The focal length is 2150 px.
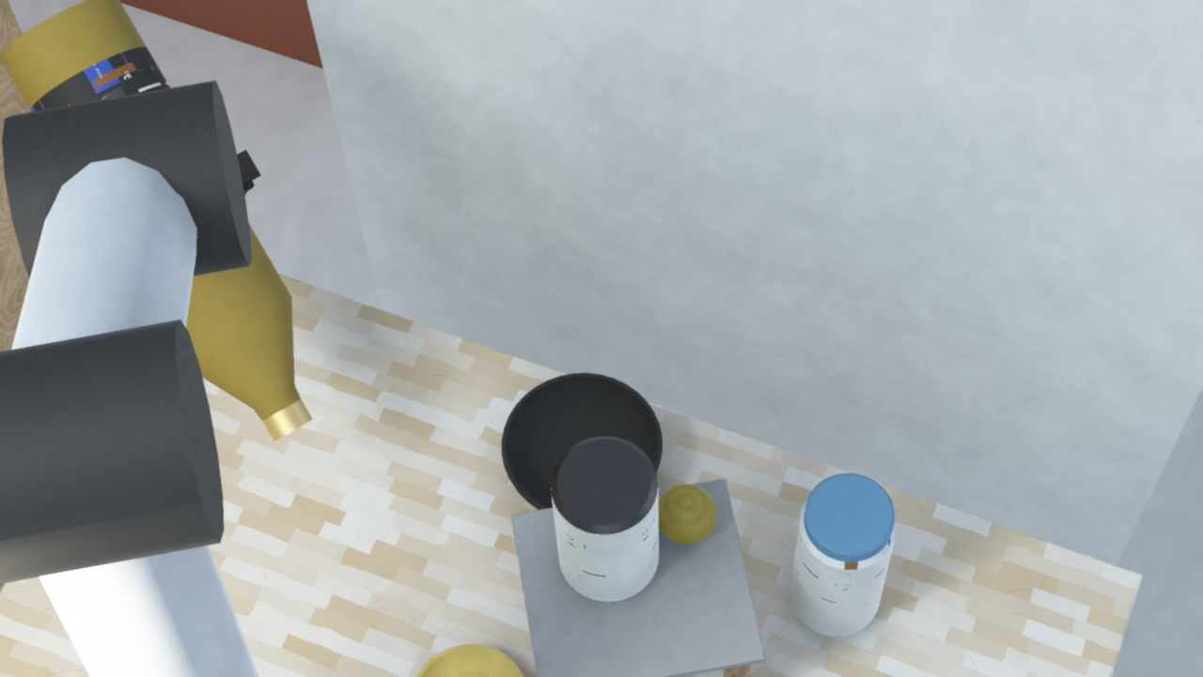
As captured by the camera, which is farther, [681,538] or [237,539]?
[237,539]

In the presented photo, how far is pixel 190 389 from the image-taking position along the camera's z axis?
3.073 ft

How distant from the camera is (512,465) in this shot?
1.558 m

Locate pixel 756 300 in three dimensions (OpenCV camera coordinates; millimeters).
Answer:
(136, -33, 1895)

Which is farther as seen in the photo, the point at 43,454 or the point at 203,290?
the point at 203,290

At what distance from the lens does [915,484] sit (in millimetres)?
2083

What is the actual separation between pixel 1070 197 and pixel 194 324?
2.104 feet

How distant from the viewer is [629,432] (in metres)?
1.583

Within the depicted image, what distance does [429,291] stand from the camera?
84.17 inches

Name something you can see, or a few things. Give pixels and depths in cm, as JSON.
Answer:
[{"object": "ball", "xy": [686, 513], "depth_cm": 140.2}]

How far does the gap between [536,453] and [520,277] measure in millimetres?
477

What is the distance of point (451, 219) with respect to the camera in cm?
198.9

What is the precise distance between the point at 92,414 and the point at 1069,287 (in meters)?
0.978

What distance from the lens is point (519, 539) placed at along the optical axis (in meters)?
1.438

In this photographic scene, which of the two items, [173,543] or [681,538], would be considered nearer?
[173,543]

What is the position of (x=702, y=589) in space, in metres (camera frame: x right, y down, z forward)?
(0.066, 0.165, 1.418)

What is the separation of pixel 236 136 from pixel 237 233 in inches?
64.62

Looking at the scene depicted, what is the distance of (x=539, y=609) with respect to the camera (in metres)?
1.414
